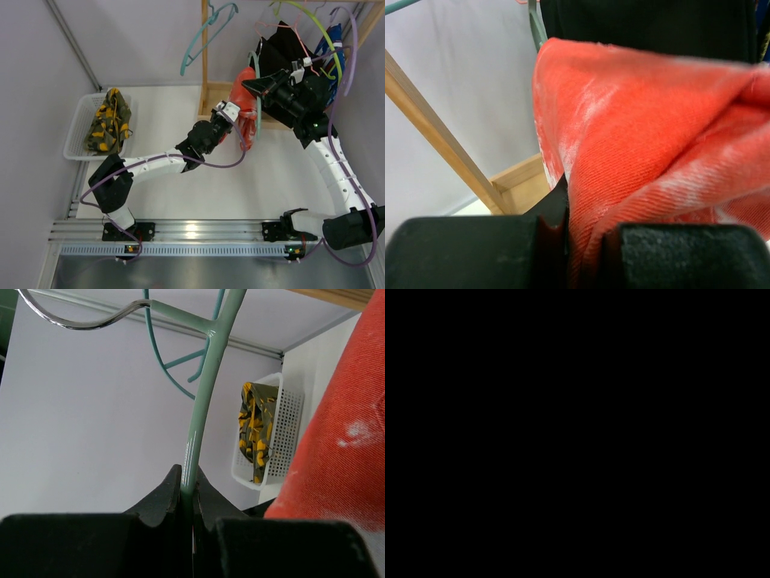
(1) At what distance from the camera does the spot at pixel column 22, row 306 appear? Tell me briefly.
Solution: Looks like 74.4 cm.
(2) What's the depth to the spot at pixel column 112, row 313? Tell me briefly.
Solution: 79.7 cm.
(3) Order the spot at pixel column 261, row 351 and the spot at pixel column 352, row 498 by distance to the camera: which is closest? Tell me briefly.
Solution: Should be the spot at pixel column 352, row 498.
